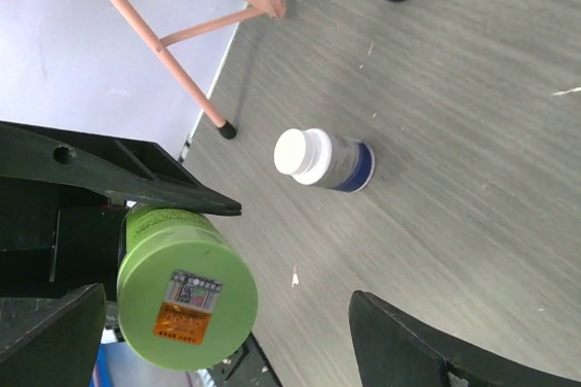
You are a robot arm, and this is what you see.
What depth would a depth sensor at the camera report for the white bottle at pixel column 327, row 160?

About 0.378 meters

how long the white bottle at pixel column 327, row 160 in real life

About 0.097 meters

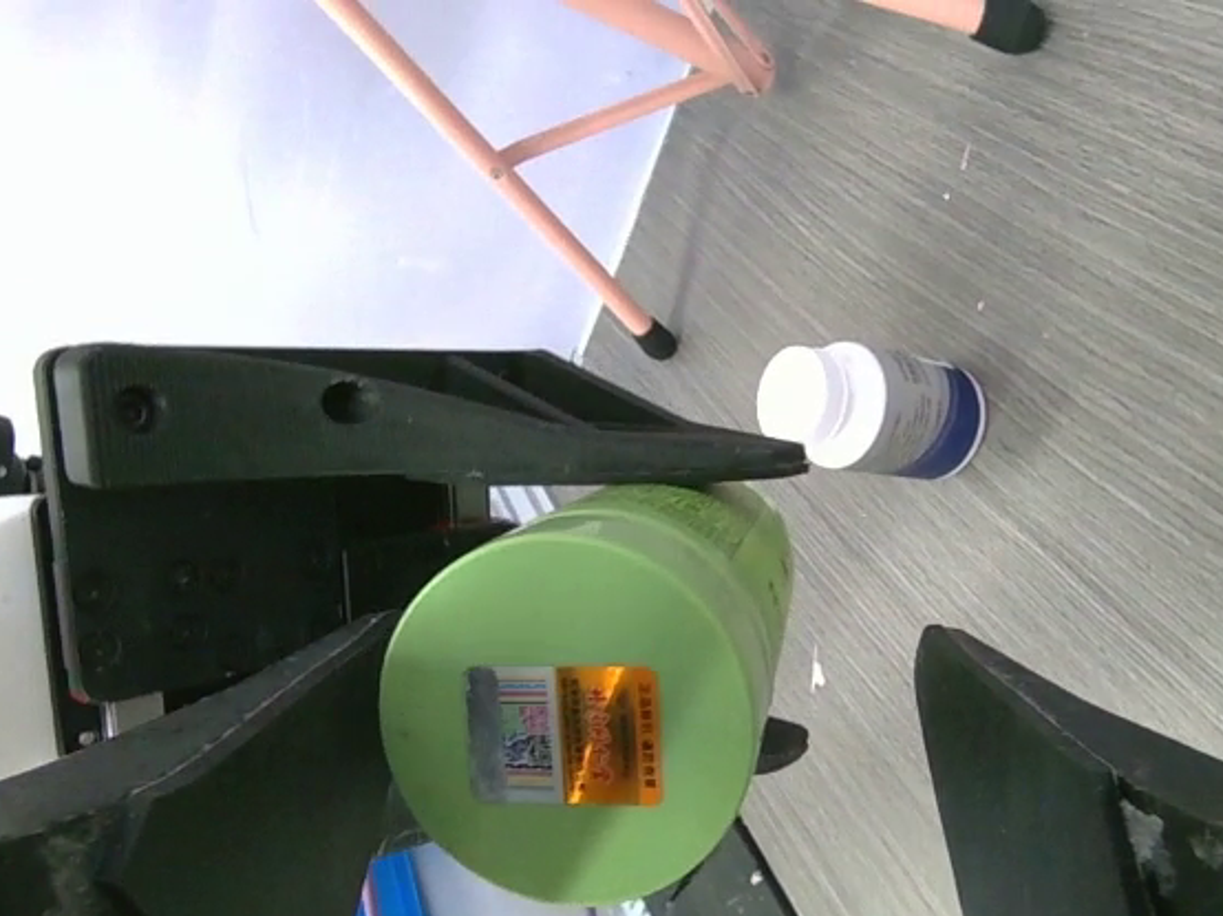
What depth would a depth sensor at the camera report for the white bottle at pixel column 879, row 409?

About 0.359 meters

